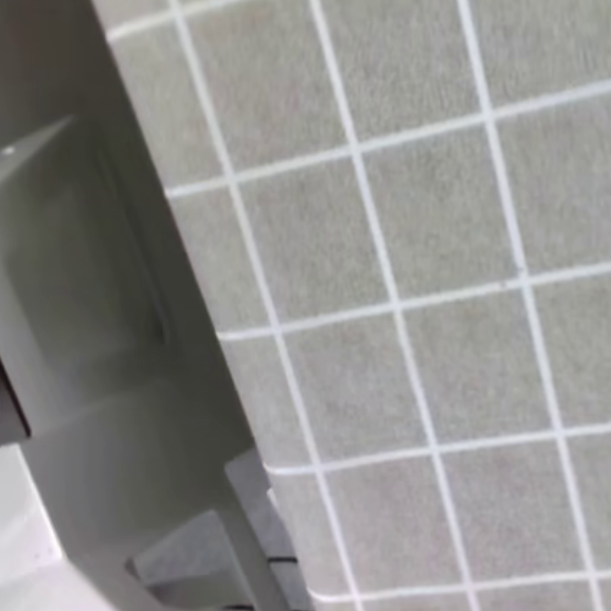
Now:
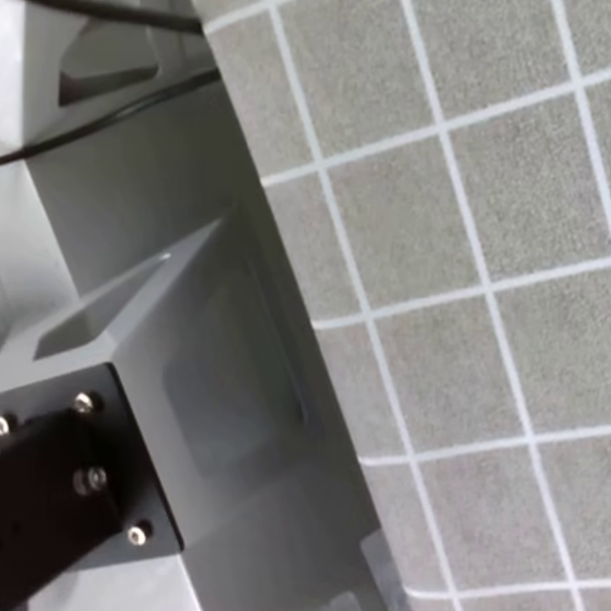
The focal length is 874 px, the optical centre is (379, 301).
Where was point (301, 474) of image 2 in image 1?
[161, 392]
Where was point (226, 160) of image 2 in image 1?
[75, 59]
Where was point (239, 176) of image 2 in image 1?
[90, 78]
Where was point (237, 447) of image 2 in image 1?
[90, 350]
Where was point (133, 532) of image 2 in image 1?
out of view
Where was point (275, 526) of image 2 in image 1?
[133, 445]
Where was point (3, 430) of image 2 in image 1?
out of view
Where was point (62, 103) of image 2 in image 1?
out of view
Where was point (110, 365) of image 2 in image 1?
out of view
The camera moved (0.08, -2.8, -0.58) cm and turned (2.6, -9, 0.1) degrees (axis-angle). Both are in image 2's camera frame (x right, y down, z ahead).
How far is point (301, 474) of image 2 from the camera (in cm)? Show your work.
Match in image 1: (161, 392)
Lens distortion: small
Corrected for the turn = (161, 392) rotated by (-2.6, 9, -0.1) degrees = (302, 430)
Disparity in y = 430 - 474 = -44 px
Pixels from centre = 430 - 301 = 129 px
Depth = (focal length · move down - pixels from centre · move ahead) / disparity = (874 · (-2.8) - 129 · (-0.58)) / (-44) = (-2447.2 - (-74.82)) / (-44) = -2372.38 / (-44) = 53.9 cm
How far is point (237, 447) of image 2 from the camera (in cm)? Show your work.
Match in image 1: (90, 350)
Lens distortion: small
Corrected for the turn = (90, 350) rotated by (-2.6, 9, -0.1) degrees = (235, 388)
Disparity in y = 388 - 447 = -59 px
Pixels from centre = 388 - 301 = 87 px
Depth = (focal length · move down - pixels from centre · move ahead) / disparity = (874 · (-2.8) - 87 · (-0.58)) / (-59) = (-2447.2 - (-50.46)) / (-59) = -2396.74 / (-59) = 40.6 cm
